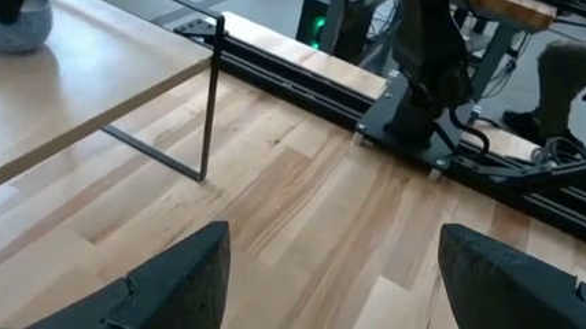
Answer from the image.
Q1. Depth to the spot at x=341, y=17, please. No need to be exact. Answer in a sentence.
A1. The depth at the spot at x=341, y=17 is 163 cm.

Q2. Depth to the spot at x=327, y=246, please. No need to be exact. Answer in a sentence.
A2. The depth at the spot at x=327, y=246 is 44 cm.

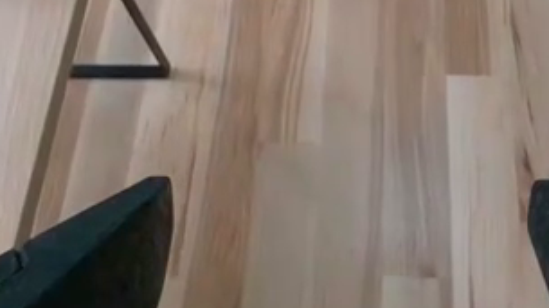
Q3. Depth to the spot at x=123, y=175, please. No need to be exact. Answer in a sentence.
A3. The depth at the spot at x=123, y=175 is 42 cm.

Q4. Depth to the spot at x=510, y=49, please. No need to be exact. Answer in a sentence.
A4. The depth at the spot at x=510, y=49 is 42 cm.

